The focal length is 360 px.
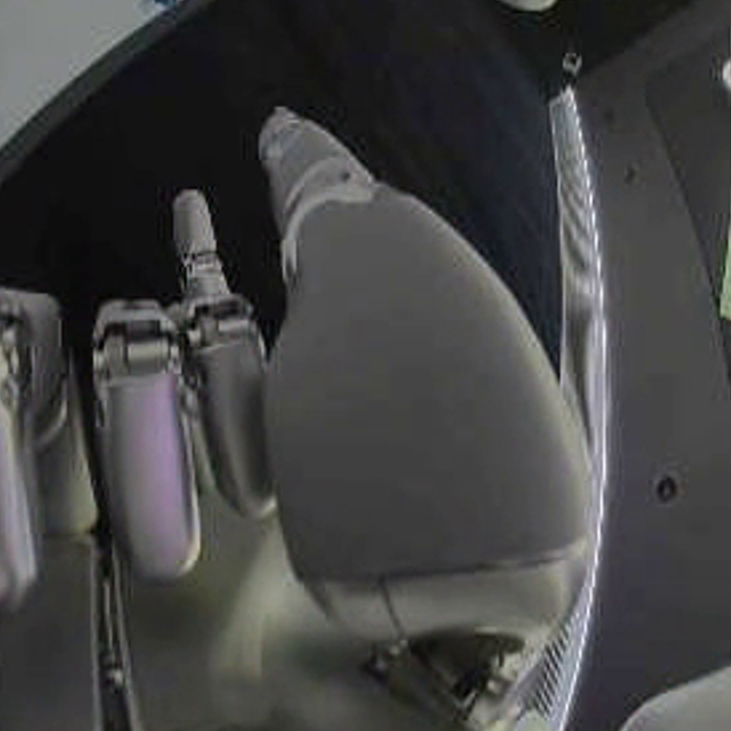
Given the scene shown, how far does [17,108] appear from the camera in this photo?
5.19 inches

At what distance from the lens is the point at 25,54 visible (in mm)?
109

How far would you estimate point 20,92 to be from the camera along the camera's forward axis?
12.5 cm

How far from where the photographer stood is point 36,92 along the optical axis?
14.0 centimetres
